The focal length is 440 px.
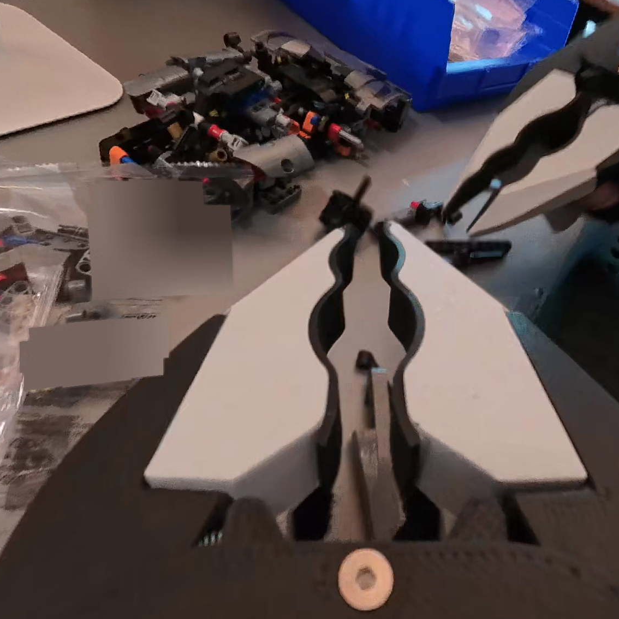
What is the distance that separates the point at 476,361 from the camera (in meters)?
0.080

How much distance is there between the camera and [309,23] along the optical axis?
1.580 feet

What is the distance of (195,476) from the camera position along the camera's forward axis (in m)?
0.069

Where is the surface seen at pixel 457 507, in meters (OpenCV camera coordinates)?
(0.024, 0.031, 0.070)

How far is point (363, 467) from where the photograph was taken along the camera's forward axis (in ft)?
0.655

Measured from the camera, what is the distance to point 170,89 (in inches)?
11.14

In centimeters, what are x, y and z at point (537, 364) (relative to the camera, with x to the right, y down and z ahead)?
(4.3, 1.0, 7.8)

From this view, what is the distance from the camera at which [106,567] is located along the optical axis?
6.1 centimetres

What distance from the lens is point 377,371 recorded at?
0.722ft

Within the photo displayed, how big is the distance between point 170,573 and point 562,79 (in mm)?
267

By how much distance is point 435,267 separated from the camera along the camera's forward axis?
0.106m

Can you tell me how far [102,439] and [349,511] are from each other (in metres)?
0.143

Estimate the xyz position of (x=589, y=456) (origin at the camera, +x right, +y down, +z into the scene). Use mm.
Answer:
(42, 22, 63)

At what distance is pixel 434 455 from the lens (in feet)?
0.221

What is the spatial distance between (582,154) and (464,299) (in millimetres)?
151

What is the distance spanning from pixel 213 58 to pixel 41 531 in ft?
1.049
